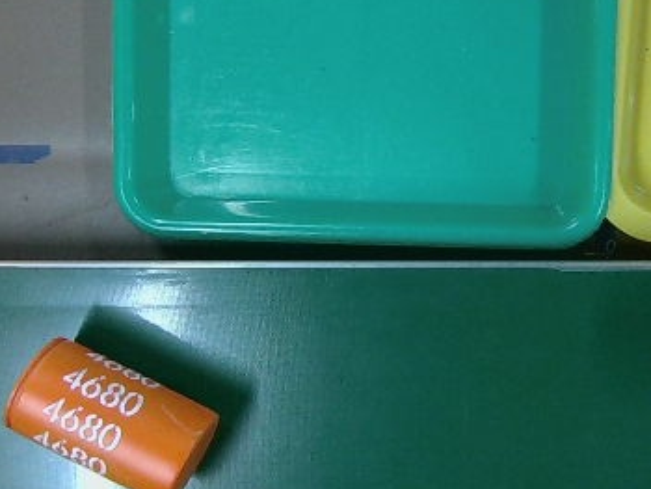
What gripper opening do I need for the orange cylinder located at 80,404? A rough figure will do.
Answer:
45 mm
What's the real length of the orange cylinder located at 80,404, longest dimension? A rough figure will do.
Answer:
85 mm
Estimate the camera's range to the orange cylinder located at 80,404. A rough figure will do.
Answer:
379 mm
